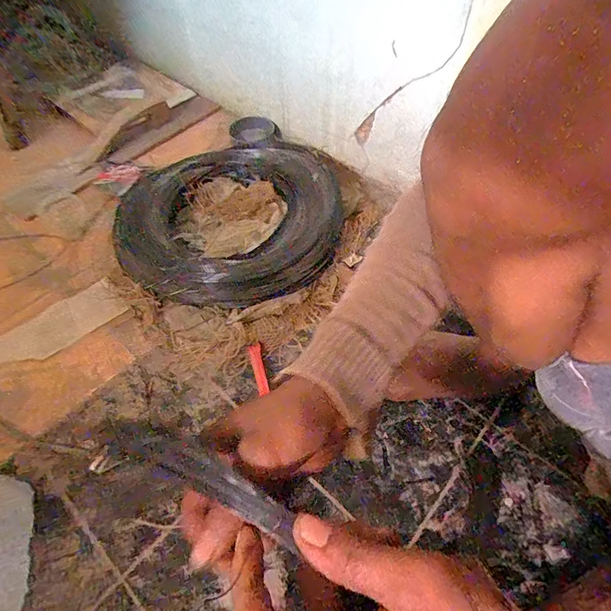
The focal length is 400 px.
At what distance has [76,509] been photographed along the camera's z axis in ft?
1.412

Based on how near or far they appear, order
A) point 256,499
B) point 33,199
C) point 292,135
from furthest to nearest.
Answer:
1. point 292,135
2. point 33,199
3. point 256,499

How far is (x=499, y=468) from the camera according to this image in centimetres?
46.4

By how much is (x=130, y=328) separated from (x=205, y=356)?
127 mm

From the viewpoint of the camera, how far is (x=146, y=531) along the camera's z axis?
419mm

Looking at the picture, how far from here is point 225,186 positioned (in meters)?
0.688

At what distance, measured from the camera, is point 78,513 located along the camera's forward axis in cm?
42.9

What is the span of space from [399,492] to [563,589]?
0.560ft

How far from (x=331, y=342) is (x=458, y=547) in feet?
0.965

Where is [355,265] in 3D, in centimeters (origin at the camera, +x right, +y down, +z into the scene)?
(8.0, -6.5, 64.0)

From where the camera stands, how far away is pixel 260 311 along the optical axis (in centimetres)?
56.4

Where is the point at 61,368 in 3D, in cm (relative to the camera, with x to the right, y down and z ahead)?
(-32.6, 8.4, 52.9)

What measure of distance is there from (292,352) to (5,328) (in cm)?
42.6

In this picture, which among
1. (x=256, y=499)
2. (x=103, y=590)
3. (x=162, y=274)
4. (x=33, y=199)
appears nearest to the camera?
(x=256, y=499)

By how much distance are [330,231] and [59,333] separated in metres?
0.420

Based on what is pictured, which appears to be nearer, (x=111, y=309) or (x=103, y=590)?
(x=103, y=590)

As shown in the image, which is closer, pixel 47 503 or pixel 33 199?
pixel 47 503

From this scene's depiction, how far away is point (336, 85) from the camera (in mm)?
677

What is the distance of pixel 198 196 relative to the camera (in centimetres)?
67.2

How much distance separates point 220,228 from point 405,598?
1.785 ft

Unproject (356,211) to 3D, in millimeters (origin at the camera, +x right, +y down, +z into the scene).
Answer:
(87, -161, 673)

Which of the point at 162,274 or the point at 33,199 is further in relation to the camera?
the point at 33,199

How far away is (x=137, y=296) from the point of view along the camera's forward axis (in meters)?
0.580
